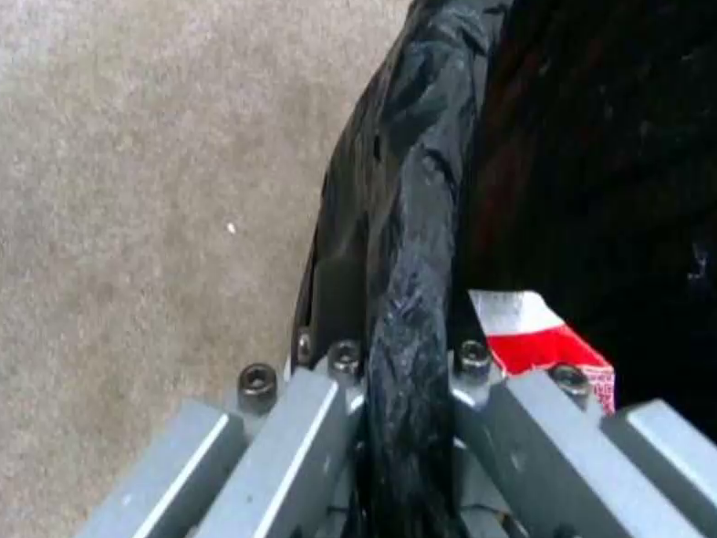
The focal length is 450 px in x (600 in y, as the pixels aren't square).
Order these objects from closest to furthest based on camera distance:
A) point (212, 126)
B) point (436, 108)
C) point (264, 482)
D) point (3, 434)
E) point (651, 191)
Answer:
point (264, 482)
point (436, 108)
point (651, 191)
point (3, 434)
point (212, 126)

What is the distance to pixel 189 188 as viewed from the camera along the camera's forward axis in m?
0.317

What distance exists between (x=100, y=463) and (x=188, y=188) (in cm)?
14.7

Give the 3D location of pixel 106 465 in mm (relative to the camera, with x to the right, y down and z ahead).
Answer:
(-158, 92, 274)

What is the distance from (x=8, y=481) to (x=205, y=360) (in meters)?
0.122

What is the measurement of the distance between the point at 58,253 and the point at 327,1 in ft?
0.848

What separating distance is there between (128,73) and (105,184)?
6.6cm

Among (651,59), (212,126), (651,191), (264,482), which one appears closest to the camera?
(264,482)

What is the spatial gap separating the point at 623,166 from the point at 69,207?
1.063 feet

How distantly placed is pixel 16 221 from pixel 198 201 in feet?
0.372

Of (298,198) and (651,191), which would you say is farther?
(298,198)

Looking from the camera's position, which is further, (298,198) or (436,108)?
(298,198)

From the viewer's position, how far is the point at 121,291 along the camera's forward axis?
0.292 metres

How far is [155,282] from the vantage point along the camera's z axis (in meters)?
0.300

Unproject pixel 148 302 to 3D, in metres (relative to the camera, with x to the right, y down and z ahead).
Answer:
(-0.142, 0.017, 0.296)

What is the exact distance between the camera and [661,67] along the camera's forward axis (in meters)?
0.179

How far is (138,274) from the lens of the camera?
296 millimetres

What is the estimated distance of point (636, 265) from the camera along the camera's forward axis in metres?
0.221

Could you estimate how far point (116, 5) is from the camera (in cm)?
31.9

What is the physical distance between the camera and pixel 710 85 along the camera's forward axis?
17.8cm

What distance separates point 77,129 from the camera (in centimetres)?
29.6

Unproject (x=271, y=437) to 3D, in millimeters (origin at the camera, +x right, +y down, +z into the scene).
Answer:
(-14, 21, 73)

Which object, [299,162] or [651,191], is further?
[299,162]
